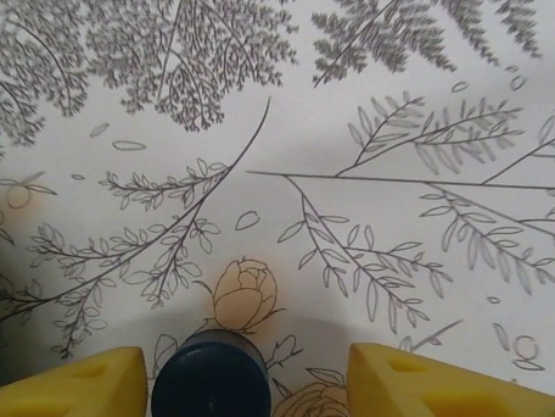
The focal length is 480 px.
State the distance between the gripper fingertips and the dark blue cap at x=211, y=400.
11 millimeters.
